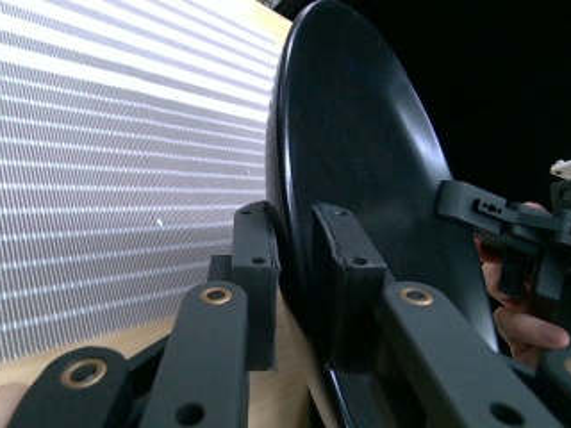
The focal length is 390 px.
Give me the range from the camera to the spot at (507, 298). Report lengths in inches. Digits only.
10.8

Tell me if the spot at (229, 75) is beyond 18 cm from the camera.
Yes

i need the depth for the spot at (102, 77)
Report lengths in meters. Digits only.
0.239

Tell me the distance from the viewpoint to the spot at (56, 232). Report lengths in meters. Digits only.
0.176

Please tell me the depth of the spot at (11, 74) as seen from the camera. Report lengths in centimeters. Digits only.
19.2

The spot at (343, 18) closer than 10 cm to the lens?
No

